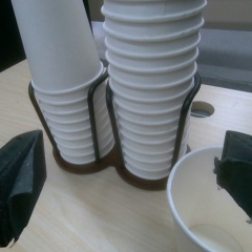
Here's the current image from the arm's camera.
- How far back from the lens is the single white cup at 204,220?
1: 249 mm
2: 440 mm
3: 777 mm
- 1: 249 mm
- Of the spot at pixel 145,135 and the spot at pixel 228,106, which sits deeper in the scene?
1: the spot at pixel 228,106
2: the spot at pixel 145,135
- 1: the spot at pixel 228,106
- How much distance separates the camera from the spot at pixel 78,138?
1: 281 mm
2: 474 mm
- 1: 281 mm
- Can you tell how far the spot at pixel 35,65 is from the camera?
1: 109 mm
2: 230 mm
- 2: 230 mm
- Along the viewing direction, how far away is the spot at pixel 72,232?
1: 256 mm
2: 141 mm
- 1: 256 mm
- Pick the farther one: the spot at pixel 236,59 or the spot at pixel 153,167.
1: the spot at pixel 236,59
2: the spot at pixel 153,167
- 1: the spot at pixel 236,59
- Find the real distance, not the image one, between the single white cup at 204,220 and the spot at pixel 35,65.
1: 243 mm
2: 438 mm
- 1: 243 mm
